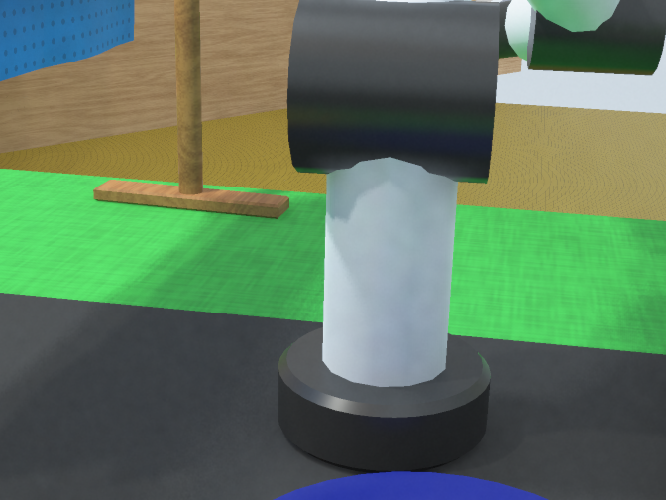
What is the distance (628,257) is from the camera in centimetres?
75.5

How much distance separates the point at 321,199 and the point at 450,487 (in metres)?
0.475

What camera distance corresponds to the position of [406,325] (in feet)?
1.509

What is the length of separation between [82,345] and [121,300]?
7.1 cm

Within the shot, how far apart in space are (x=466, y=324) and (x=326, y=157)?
225mm

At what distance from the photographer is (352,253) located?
1.490ft

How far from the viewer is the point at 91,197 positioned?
86.5cm

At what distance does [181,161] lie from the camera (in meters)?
0.829

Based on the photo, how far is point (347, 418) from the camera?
1.489 feet

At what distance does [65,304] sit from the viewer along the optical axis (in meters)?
0.644

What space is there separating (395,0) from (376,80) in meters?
0.043

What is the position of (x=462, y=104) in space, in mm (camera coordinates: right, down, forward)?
(52, -59, 413)

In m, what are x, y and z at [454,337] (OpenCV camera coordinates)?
(0.062, 0.045, 0.523)

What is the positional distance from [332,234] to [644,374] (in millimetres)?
217

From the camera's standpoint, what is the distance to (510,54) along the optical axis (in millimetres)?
798

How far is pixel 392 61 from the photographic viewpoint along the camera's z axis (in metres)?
0.415

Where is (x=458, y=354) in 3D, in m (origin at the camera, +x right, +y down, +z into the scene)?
(0.062, 0.052, 0.504)

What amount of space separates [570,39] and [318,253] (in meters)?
0.231
